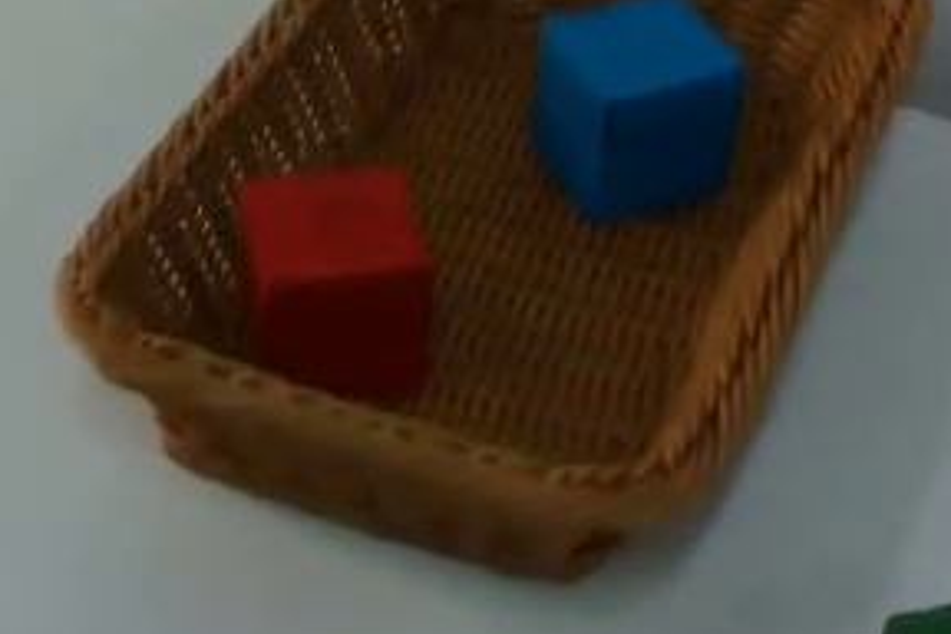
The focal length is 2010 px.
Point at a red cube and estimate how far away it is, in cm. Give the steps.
Position in the image: (338, 262)
Endpoints: (251, 296), (432, 278)
Span in the image = √((432 - 251)² + (296 - 278)²) = 182 px
True span ≈ 5.2 cm
Distance = focal length × true span / span in the image = 2010 × 5.2 / 182 = 57.4 cm
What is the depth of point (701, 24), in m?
0.654
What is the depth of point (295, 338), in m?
0.587
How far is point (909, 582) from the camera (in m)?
0.572
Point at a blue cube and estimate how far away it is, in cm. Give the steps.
Position in the image: (638, 107)
Endpoints: (536, 107), (744, 107)
Span in the image = 744 - 536 = 208 px
True span ≈ 6.7 cm
Distance = focal length × true span / span in the image = 2010 × 6.7 / 208 = 64.7 cm
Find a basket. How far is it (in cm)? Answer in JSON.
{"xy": [602, 354], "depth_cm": 62.2}
